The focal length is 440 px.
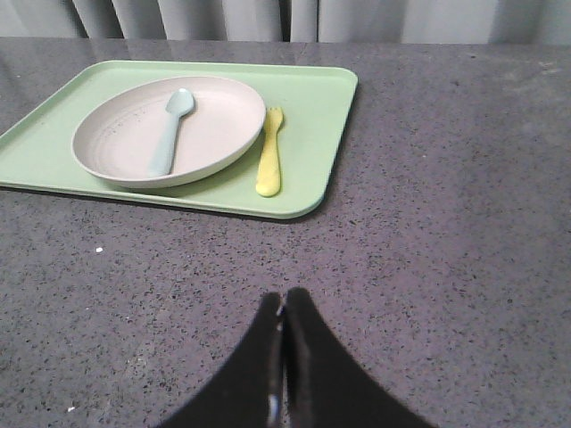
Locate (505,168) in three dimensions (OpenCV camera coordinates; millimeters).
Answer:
(198, -31, 394)

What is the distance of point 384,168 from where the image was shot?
410mm

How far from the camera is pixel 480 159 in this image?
40.8cm

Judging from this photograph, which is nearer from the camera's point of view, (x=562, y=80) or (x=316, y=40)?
(x=562, y=80)

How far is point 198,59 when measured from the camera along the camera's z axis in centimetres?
63.9

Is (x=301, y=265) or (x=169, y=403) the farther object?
(x=301, y=265)

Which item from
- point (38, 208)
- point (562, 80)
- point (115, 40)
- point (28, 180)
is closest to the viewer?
point (38, 208)

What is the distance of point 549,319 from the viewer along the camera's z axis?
0.925 feet

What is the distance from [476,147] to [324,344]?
1.274 feet

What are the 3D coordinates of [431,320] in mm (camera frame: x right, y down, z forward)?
(97, 76, 288)

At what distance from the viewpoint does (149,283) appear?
13.12 inches

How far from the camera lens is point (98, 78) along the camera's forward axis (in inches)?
24.10

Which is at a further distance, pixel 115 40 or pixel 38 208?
pixel 115 40

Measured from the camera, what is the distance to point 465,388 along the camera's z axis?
0.255 metres

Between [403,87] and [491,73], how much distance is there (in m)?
0.106

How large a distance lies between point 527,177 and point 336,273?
7.72 inches

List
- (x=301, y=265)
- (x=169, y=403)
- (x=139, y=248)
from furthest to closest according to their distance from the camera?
(x=139, y=248) → (x=301, y=265) → (x=169, y=403)

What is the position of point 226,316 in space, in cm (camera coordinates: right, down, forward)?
(-3.9, 7.9, 30.5)

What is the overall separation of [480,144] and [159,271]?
0.316 m

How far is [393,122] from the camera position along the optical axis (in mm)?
467

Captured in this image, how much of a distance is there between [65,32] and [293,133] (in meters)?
0.520

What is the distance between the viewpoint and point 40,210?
40.9 cm

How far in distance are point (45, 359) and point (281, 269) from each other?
0.557 feet
